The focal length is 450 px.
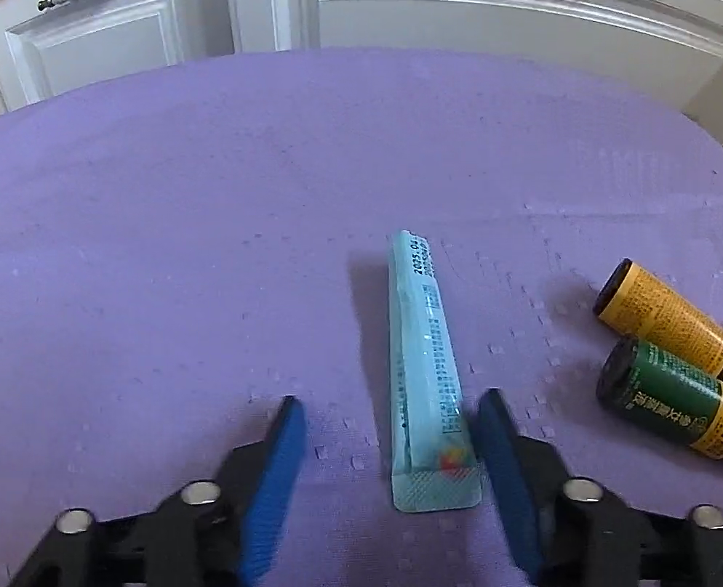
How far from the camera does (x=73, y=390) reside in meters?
0.12

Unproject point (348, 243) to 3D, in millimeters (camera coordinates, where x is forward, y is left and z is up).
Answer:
(165, 5, 19)

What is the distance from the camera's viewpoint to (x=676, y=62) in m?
0.44

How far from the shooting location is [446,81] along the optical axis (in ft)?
0.83

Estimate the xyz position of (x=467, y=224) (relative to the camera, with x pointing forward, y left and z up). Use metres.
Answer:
(0.171, -0.042, 0.027)

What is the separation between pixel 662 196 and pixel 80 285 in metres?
0.27

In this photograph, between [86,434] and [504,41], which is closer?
[86,434]

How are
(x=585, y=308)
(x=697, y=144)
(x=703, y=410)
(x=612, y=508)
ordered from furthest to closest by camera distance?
(x=697, y=144) > (x=585, y=308) > (x=703, y=410) > (x=612, y=508)

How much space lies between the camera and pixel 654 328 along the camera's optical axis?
0.12m

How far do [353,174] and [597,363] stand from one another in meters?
0.13

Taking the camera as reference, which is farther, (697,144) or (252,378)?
(697,144)

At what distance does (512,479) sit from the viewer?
8.2cm

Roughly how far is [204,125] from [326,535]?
211 mm

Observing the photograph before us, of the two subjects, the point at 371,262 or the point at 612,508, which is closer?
the point at 612,508

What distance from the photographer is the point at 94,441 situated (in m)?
0.11

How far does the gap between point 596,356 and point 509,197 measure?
0.268ft

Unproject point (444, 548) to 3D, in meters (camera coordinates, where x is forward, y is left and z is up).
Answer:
(0.097, -0.020, -0.064)

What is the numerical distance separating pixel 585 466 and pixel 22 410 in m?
0.18

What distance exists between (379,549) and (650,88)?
656 mm

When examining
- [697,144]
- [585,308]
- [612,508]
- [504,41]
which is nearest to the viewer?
[612,508]

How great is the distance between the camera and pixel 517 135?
21.6 cm

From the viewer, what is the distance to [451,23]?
424 millimetres

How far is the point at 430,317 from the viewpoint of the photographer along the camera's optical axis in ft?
0.42
